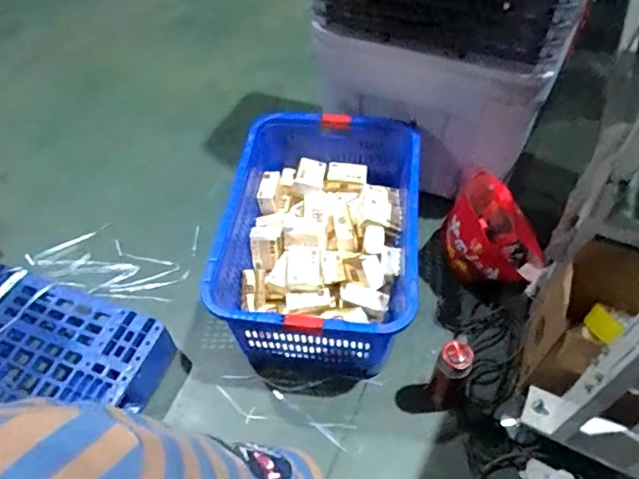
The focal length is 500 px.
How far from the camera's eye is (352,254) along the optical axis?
4.679 ft

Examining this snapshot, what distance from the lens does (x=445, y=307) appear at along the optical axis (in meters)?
1.514

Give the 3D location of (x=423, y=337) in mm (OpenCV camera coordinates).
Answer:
(311, 295, 1514)

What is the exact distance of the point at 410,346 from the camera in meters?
1.499

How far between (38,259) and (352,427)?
1088 millimetres

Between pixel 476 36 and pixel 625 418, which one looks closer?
pixel 625 418

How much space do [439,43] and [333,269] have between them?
66.8 cm

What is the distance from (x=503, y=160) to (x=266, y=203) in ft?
2.314

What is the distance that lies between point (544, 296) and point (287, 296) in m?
0.685

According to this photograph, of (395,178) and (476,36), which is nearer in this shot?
(476,36)

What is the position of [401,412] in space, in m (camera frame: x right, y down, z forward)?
(0.218, 0.460, 1.341)

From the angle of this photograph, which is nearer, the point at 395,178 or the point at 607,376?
the point at 607,376

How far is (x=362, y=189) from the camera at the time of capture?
5.161 ft

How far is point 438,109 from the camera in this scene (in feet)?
4.763

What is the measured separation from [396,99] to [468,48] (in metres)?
0.282

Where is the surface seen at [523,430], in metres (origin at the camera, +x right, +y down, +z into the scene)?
(0.517, 0.482, 1.274)

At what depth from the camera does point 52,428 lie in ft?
0.571

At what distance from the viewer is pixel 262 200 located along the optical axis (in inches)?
59.40

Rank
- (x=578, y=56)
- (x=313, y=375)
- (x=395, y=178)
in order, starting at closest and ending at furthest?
(x=313, y=375), (x=395, y=178), (x=578, y=56)

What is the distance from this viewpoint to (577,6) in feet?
3.608

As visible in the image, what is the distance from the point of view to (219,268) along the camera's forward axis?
1.273m

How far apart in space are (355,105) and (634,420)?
1.133 meters

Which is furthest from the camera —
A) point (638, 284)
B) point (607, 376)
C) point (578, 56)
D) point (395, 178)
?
point (578, 56)
